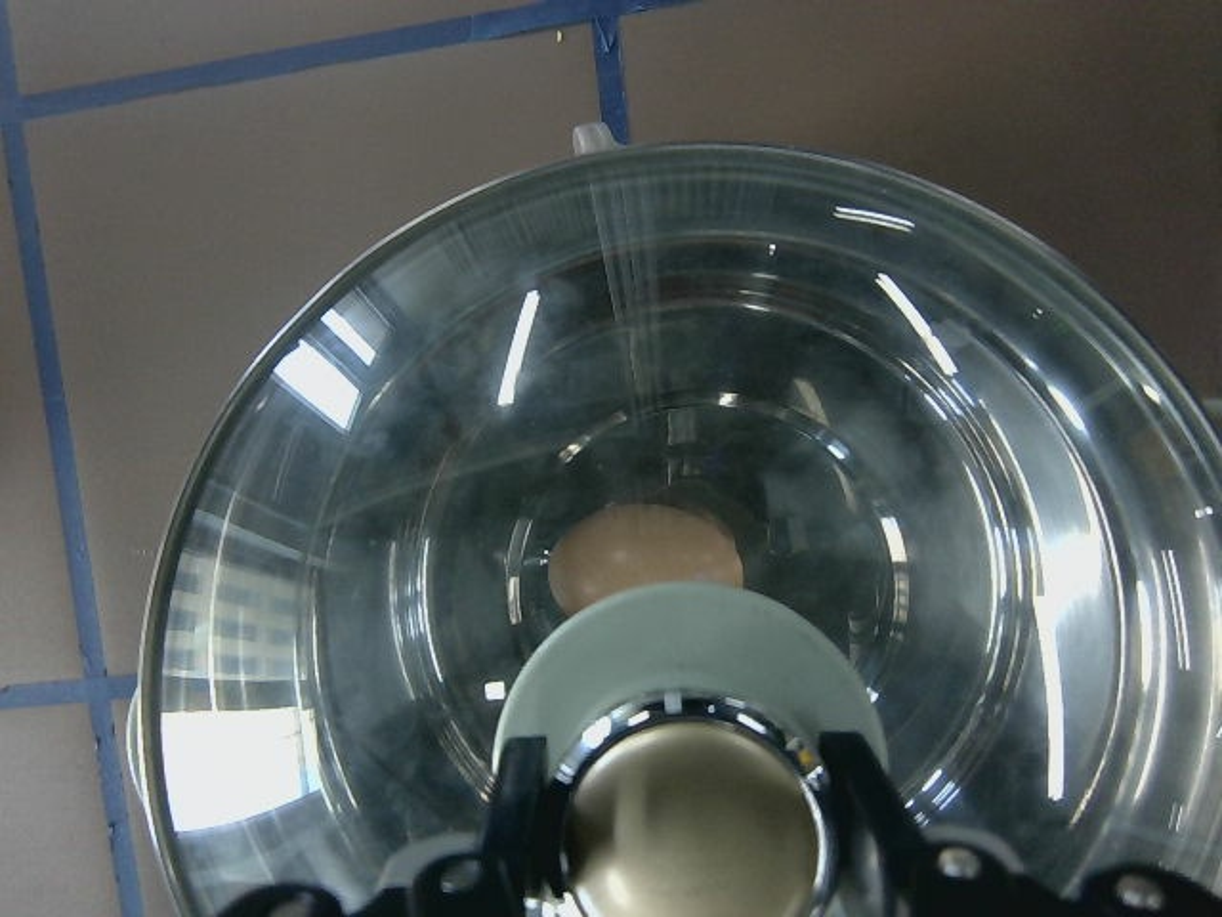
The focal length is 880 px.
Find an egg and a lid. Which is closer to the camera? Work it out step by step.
Egg: pixel (625, 545), depth ≈ 29.0 cm
Lid: pixel (795, 362), depth ≈ 26.4 cm
Compare the depths: 26.4 < 29.0
Closer to the camera: lid
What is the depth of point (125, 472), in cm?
35.6
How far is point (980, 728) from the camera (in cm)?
25.9
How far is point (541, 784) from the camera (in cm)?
14.1
